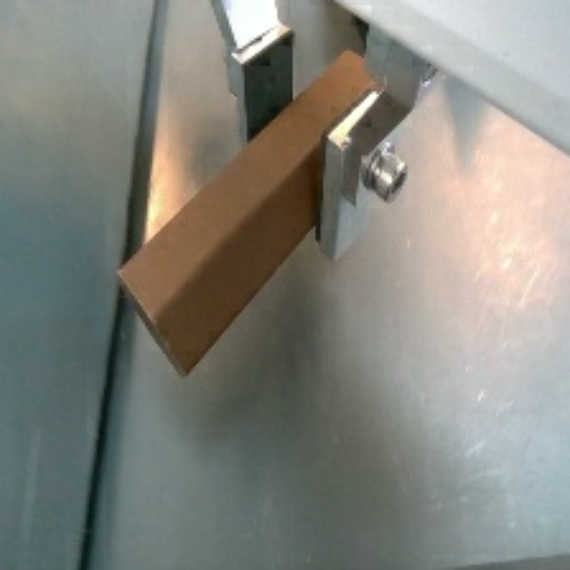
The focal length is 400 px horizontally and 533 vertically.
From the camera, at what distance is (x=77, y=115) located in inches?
7.32

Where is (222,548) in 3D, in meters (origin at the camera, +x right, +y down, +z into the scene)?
(-0.021, 0.067, 0.135)

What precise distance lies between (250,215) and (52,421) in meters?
0.09

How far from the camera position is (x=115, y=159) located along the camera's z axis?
193 mm

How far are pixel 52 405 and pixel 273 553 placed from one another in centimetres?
8.4

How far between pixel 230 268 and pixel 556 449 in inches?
5.02

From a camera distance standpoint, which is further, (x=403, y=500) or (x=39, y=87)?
(x=39, y=87)

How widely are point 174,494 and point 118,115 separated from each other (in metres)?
0.14

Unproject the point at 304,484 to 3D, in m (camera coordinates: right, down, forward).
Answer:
(0.007, 0.053, 0.143)

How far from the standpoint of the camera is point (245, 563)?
0.437 ft

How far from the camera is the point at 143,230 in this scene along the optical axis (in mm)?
195

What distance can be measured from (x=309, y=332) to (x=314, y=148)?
6.4 cm

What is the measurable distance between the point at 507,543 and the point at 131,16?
0.28m

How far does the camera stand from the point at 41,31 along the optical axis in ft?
0.62

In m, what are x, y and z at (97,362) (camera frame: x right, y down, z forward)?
(-0.072, 0.022, 0.153)

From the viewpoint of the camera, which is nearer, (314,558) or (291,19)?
(314,558)

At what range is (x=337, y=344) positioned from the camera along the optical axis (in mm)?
165

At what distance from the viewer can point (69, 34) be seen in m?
0.20

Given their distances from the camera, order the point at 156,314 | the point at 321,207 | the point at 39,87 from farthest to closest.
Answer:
the point at 39,87
the point at 321,207
the point at 156,314

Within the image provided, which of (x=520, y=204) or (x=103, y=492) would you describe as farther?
(x=520, y=204)

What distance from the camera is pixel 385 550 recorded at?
5.25 inches

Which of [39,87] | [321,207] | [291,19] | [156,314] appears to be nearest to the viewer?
[156,314]

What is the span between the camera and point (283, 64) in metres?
0.13
